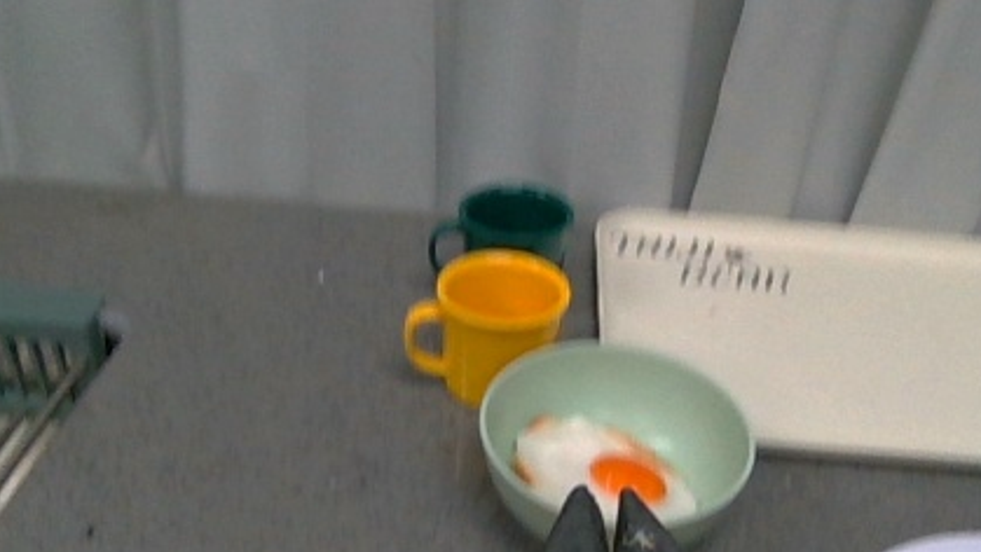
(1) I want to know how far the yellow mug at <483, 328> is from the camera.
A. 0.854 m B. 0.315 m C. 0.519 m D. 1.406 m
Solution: C.
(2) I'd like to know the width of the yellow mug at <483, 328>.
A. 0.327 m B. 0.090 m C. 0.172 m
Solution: B.
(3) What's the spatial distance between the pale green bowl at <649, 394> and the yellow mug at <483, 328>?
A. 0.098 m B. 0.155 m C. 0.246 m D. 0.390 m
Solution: A.
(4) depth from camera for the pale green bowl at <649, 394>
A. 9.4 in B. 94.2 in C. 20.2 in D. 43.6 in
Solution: C.
